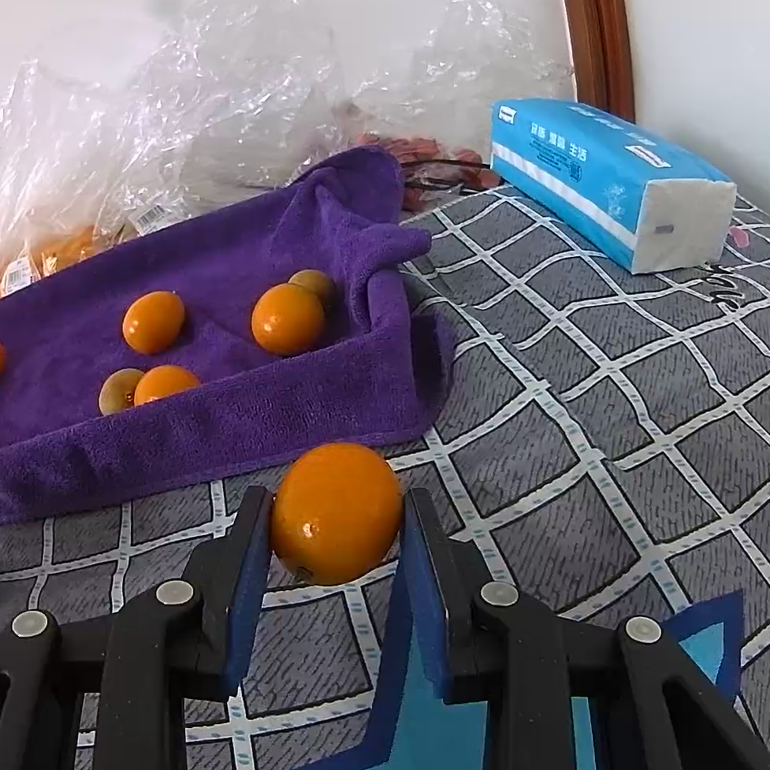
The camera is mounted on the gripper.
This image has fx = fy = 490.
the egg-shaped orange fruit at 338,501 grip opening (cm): 2.9
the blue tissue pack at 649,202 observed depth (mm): 184
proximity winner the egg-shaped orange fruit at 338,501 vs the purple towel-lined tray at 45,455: egg-shaped orange fruit
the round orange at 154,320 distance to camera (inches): 9.8
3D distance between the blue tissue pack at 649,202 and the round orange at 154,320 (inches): 10.2
